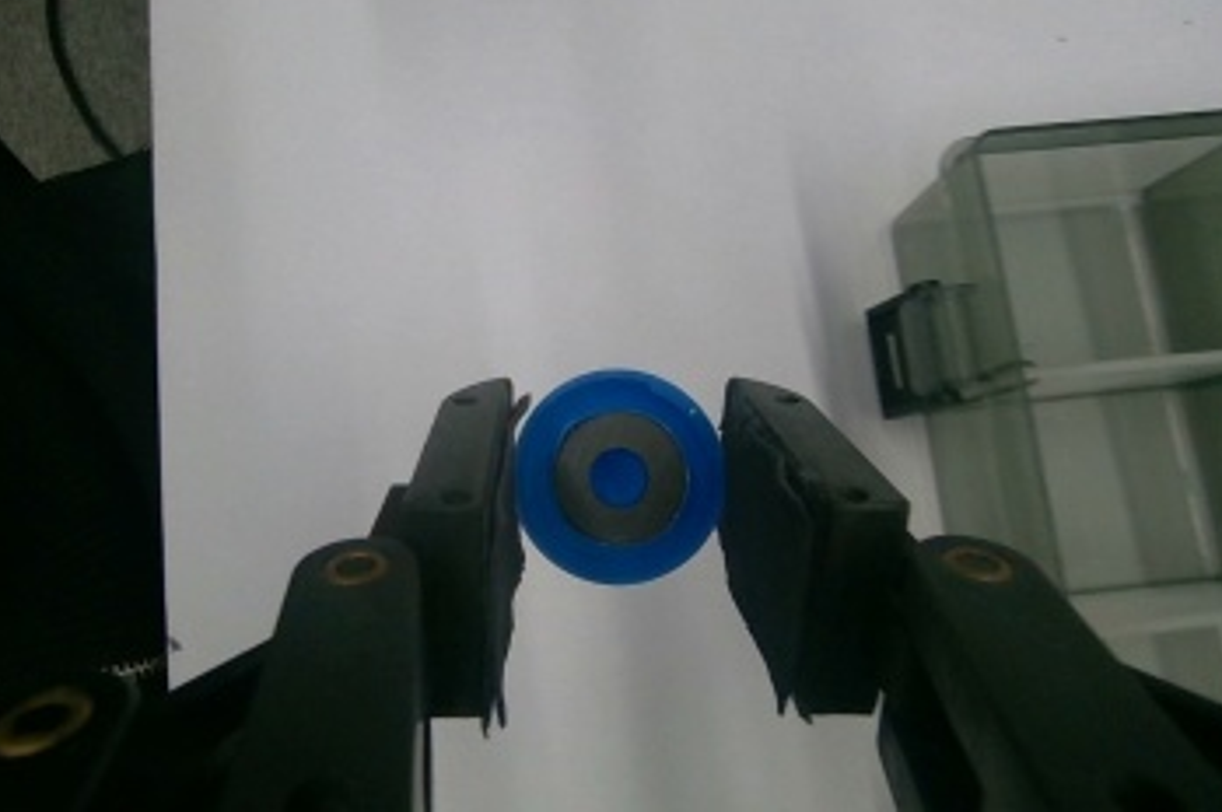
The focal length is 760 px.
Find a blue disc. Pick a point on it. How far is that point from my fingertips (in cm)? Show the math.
Where the fingertips would meet: at (612, 436), depth ≈ 11.2 cm
Blue disc: at (621, 477), depth ≈ 8.7 cm
Ahead = object depth - fingertip depth = 8.7 - 11.2 = -2.5 cm
Right of the fingertips ≈ -0.1 cm
Down from the fingertips ≈ 0.3 cm
Straight-line distance = √(ahead² + right² + down²) = √((-2.5)² + (-0.1)² + 0.3²) = 2.5 cm
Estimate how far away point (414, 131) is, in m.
0.193
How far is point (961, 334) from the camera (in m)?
0.152
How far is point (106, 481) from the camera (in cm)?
23.1
